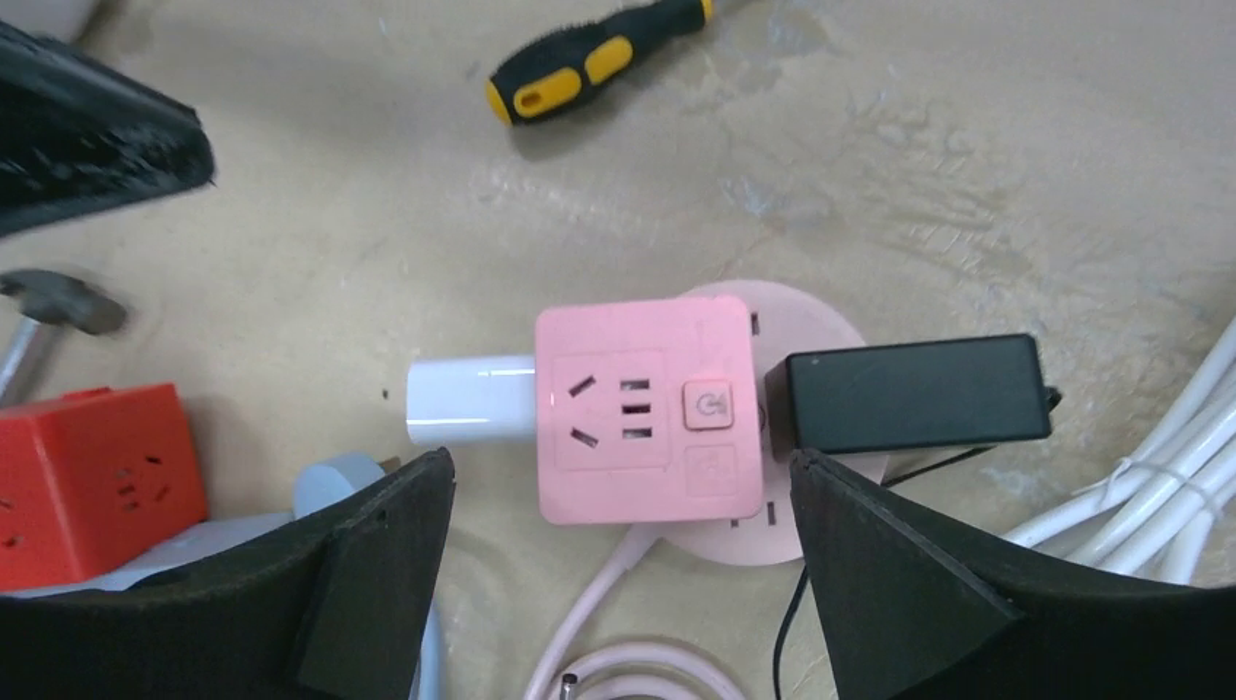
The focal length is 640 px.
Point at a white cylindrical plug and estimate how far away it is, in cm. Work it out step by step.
Location: (470, 393)
Opposite edges: (468, 357), (473, 440)
Span in the image = sqrt((473 - 468)^2 + (440 - 357)^2) = 83 px
Physical span: about 2.5 cm
Depth = focal length * physical span / span in the image = 640 * 2.5 / 83 = 19.3 cm
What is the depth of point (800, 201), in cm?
26.2
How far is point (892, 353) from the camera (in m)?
0.18
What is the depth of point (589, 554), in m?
0.25
